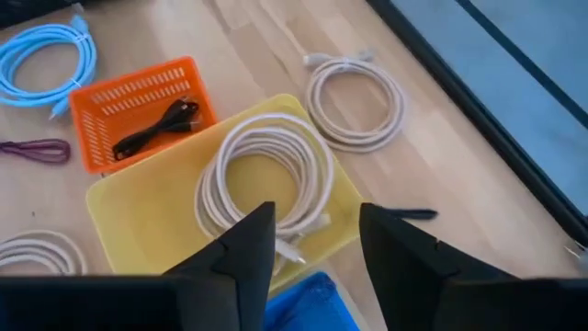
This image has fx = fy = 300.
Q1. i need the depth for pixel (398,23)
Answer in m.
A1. 0.480 m.

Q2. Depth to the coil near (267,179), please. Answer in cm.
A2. 38.8 cm.

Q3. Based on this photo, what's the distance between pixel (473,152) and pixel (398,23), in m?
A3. 0.235 m.

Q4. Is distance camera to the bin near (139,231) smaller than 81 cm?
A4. Yes.

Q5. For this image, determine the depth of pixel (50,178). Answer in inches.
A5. 14.8 in.

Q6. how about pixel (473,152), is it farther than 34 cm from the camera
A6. Yes.

